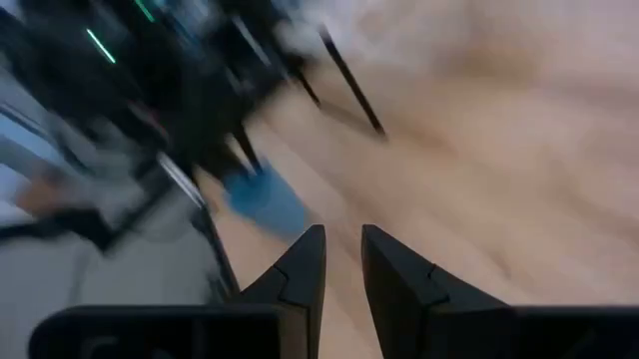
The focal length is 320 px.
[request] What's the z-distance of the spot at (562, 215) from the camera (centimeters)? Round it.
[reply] It's about 29 cm away.
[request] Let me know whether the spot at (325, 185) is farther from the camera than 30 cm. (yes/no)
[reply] Yes.
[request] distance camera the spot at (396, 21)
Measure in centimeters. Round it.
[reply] 66 cm or so.
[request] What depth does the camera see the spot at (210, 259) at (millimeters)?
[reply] The camera is 528 mm from the spot at (210, 259).
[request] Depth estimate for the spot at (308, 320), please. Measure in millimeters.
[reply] Somewhere near 65 mm.
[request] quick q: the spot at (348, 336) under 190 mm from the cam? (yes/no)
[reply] No.
